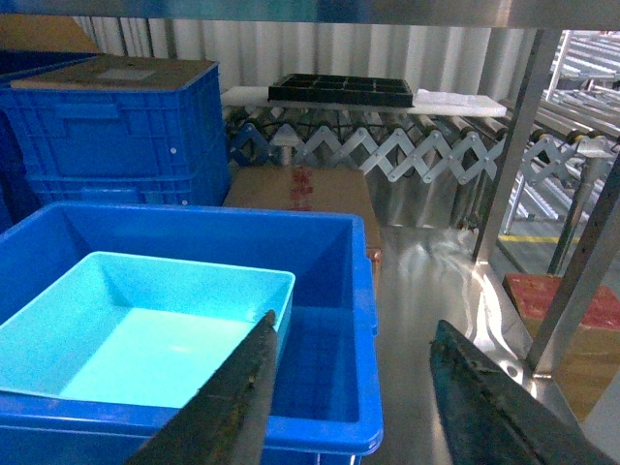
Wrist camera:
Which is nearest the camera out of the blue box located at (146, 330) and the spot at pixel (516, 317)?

blue box located at (146, 330)

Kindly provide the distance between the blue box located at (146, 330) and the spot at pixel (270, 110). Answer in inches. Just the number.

36

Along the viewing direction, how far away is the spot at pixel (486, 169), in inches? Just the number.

48

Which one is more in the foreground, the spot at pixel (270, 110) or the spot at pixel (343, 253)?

spot at pixel (343, 253)

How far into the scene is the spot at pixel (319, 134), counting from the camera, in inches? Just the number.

47

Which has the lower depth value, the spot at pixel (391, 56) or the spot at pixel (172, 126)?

spot at pixel (172, 126)

